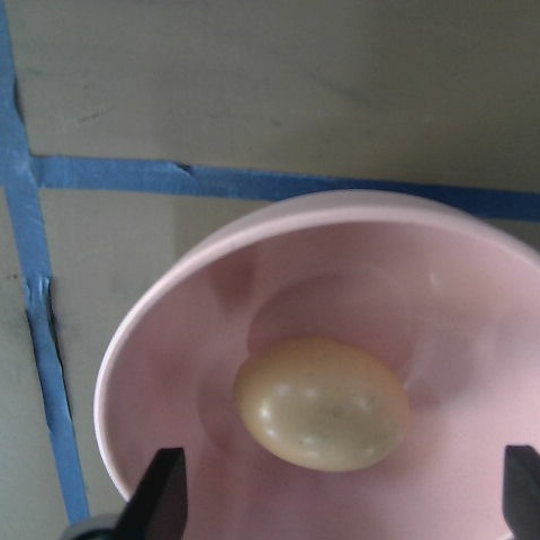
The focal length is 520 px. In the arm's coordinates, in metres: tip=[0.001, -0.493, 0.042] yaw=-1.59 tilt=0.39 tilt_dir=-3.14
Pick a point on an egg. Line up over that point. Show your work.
Egg: pixel (322, 404)
Spot straight below the gripper: (340, 449)
Error right in the image ≈ -0.006 m
Error up in the image ≈ 0.015 m
Image right, in the arm's axes = (cos(yaw), sin(yaw)) = (cos(-1.59), sin(-1.59)) = (-0.019, -1.000)
Image up, in the arm's axes = (-sin(yaw), cos(yaw)) = (1.000, -0.019)
Move = error right · image right + error up · image up = -0.006 · (-0.019, -1.000) + 0.015 · (1.000, -0.019) = (0.015, 0.006) m
Goal = tip + move = (0.001, -0.493) + (0.015, 0.006) = (0.016, -0.487) m
Distance to move = √(0.015² + 0.006²) = 0.016 m
Lined up before the move (within 0.02 m)? 0.016 < 0.02, so yes
